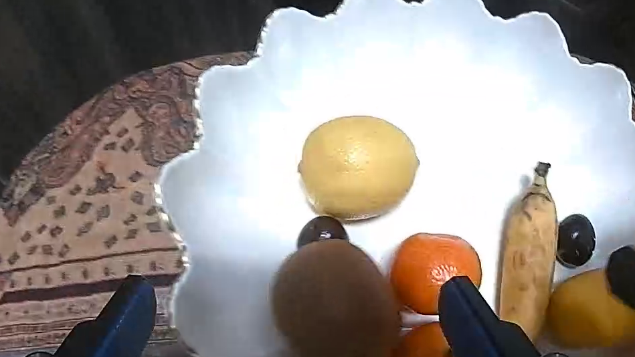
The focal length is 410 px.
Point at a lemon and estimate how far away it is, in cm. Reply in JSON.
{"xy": [359, 168], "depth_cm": 19.3}
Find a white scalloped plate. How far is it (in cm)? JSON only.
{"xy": [436, 64], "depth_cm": 25.1}
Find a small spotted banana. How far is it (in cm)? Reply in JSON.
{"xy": [530, 251], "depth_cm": 18.5}
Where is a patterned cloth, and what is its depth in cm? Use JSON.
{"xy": [88, 198], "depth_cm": 25.5}
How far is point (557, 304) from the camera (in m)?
0.17
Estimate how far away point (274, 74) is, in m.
0.23
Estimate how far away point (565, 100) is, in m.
0.22
